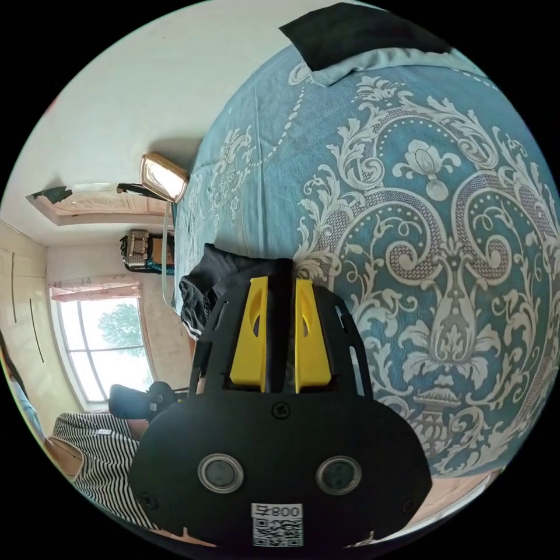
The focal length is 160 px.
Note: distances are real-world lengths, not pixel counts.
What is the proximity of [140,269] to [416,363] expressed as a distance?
3.283 metres

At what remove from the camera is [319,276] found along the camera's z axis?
7.93 inches

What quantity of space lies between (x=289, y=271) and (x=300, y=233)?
0.184ft

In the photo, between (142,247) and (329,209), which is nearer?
(329,209)

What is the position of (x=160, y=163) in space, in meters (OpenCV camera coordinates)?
(-0.815, -0.812, 0.718)

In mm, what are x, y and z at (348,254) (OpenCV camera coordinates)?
(72, -35, 171)

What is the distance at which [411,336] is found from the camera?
0.121 metres

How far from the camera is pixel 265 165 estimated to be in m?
0.275

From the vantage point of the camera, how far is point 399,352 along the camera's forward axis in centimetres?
12.9

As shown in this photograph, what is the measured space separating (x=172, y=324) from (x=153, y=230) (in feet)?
6.854

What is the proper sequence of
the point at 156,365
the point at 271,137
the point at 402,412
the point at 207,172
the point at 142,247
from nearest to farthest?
1. the point at 402,412
2. the point at 271,137
3. the point at 207,172
4. the point at 142,247
5. the point at 156,365

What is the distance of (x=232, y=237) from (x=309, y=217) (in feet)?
0.777

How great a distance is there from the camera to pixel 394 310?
135 mm

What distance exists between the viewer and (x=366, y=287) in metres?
0.157

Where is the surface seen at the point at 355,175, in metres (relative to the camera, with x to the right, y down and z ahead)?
(0.083, -0.125, 0.152)

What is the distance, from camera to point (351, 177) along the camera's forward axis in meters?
0.156

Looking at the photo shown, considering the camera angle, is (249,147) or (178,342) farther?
(178,342)

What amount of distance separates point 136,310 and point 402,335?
406.8 centimetres

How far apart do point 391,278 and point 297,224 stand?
143mm

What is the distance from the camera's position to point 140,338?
8.772 ft

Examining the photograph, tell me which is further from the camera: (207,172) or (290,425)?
(207,172)

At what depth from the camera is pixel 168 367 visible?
9.930 ft

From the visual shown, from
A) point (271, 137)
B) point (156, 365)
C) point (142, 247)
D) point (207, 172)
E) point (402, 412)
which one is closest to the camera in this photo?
point (402, 412)
